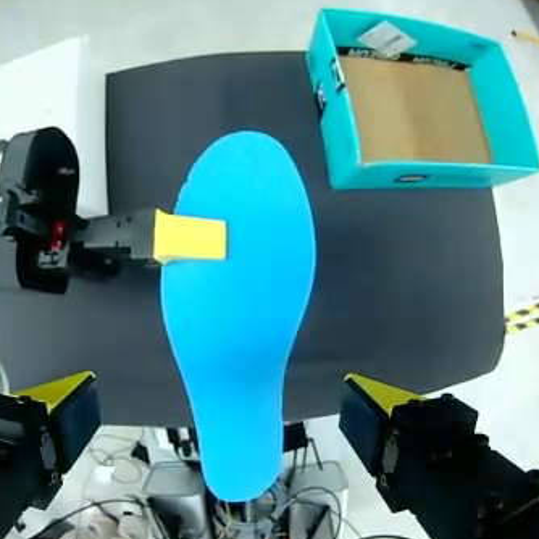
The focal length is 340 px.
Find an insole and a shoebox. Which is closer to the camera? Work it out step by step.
Insole: pixel (241, 315), depth ≈ 18.6 cm
Shoebox: pixel (347, 121), depth ≈ 43.2 cm
Comparison: 18.6 < 43.2
Closer to the camera: insole
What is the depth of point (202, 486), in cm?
107.2
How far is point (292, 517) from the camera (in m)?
0.999
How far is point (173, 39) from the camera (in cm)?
140.2
